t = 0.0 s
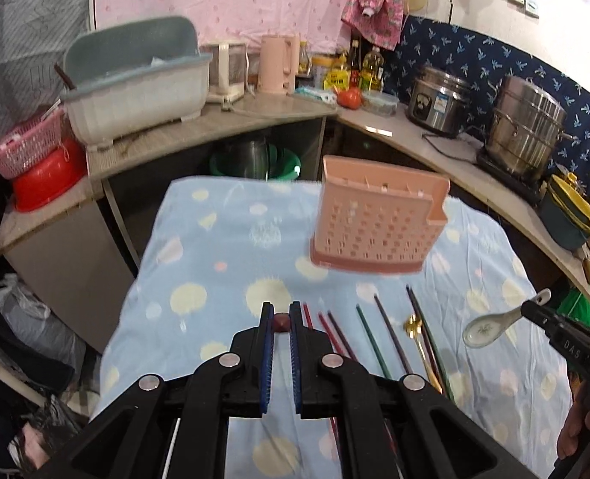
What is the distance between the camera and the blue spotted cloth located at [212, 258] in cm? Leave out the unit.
37.8

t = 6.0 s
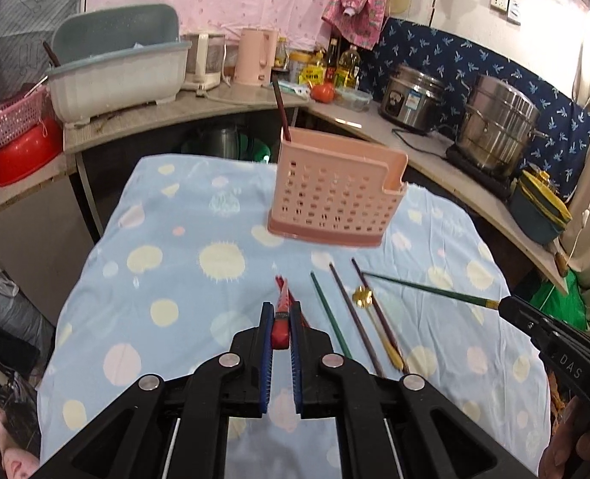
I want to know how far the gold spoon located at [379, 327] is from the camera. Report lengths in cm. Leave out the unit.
30.8

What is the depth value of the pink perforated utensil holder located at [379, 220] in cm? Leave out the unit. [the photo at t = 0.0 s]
32.3

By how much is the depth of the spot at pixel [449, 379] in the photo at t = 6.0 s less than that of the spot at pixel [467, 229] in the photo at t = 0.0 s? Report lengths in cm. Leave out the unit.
21.2

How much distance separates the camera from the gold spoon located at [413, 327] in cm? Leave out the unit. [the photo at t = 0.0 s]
31.7

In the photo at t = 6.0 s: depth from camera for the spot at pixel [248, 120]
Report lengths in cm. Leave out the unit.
92.4

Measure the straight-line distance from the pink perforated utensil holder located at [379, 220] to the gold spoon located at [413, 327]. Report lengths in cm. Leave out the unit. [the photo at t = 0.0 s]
15.2

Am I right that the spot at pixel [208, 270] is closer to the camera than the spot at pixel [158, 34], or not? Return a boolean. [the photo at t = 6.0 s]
true

